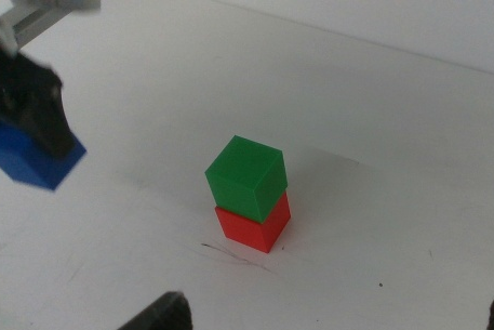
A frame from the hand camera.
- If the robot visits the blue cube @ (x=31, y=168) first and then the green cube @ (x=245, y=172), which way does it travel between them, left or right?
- Right.
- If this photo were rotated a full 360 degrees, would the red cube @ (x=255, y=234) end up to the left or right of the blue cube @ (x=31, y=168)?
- Right.
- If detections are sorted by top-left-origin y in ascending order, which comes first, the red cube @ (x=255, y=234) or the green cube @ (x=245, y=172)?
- The green cube.
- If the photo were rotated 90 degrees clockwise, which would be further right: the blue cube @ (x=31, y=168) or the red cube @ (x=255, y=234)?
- The blue cube.
